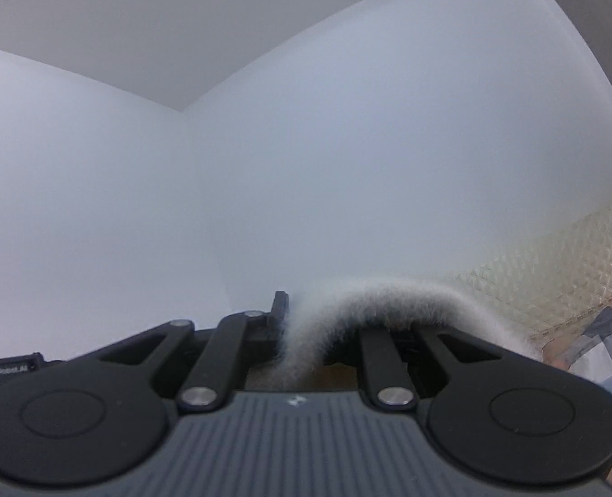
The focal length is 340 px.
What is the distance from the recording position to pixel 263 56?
1.70 m

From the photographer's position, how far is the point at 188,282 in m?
1.69

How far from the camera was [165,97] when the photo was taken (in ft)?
5.57

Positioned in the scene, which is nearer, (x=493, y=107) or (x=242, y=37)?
(x=493, y=107)

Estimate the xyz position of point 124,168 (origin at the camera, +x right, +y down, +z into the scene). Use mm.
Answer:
(-885, -376, 1443)

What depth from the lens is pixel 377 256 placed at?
153.0 cm

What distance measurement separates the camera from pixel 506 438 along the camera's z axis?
0.04 m

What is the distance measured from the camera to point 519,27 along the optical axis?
113.5 cm

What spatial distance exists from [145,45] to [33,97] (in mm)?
598

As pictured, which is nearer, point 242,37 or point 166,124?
point 242,37

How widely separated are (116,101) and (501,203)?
193.2cm

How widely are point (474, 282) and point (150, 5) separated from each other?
179.3 centimetres

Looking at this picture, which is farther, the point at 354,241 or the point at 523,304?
the point at 354,241

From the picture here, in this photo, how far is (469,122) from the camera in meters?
1.32

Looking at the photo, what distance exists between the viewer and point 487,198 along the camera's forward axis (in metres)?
1.30

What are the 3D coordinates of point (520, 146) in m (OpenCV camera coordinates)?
(0.955, -0.431, 1.223)

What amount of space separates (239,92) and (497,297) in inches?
67.89

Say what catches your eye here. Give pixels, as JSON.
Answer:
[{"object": "patchwork cover", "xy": [609, 337]}]
